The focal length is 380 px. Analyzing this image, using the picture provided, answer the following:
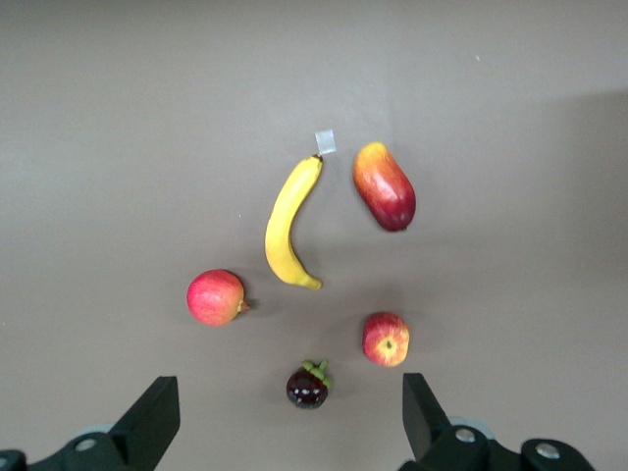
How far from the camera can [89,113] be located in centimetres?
53.9

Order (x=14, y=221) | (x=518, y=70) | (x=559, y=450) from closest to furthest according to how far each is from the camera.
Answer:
(x=559, y=450)
(x=518, y=70)
(x=14, y=221)

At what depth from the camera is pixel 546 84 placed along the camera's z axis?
0.502 meters

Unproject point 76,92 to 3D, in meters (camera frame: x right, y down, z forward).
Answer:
(-0.342, -0.209, 0.534)

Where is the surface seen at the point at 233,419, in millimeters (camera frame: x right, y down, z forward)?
(-137, 293, 616)

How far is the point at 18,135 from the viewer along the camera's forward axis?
21.64 inches

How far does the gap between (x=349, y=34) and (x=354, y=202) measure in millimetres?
224

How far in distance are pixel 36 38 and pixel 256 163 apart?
34.8 cm

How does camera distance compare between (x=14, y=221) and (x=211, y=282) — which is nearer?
(x=211, y=282)

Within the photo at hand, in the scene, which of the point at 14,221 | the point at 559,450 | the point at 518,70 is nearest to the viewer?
the point at 559,450

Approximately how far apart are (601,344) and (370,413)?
1.186 ft

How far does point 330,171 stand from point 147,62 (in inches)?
11.58

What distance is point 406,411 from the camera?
0.142m

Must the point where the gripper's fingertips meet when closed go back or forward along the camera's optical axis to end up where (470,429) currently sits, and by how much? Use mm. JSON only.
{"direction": "back", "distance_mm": 58}

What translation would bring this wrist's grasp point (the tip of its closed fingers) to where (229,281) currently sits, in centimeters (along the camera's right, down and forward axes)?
(-11.2, -0.5, 36.5)

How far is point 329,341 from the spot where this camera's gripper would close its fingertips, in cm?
42.9

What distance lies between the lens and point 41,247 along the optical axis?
0.579m

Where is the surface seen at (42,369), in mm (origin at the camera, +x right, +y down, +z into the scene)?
(-449, 212, 617)

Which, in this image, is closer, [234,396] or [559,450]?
[559,450]

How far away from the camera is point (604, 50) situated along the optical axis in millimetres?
492

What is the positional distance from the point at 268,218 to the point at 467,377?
0.389 meters

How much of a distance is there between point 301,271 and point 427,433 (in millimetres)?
432

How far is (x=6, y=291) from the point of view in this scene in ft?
1.952

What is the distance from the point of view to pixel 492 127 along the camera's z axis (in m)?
0.515

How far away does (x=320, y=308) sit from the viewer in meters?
0.574

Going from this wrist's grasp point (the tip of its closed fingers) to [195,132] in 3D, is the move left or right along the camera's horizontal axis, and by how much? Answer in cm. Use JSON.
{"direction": "left", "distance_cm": 16.1}

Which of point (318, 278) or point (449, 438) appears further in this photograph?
point (318, 278)
